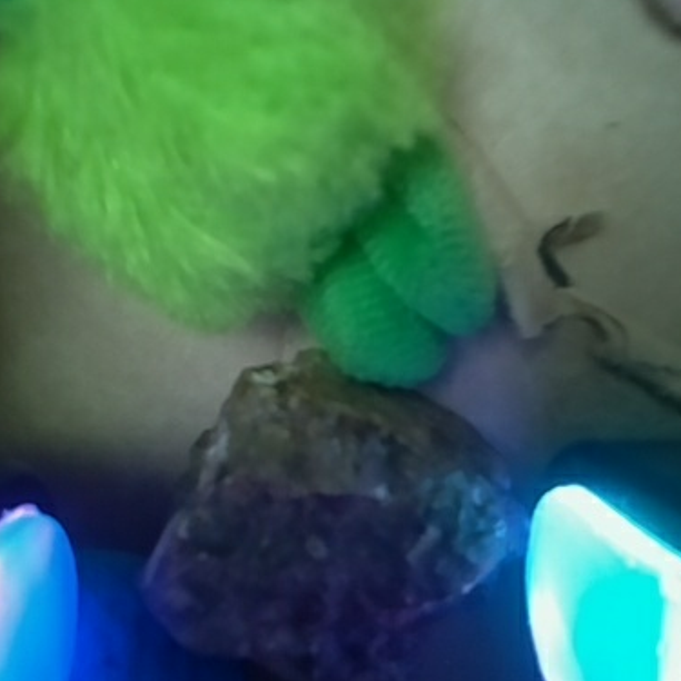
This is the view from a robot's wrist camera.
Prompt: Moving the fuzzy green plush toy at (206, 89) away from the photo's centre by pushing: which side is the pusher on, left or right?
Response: Right

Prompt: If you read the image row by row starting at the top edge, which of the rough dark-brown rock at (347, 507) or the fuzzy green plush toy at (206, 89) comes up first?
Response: The fuzzy green plush toy

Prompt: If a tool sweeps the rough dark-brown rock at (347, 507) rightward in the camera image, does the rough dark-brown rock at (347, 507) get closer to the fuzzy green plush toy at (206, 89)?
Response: No

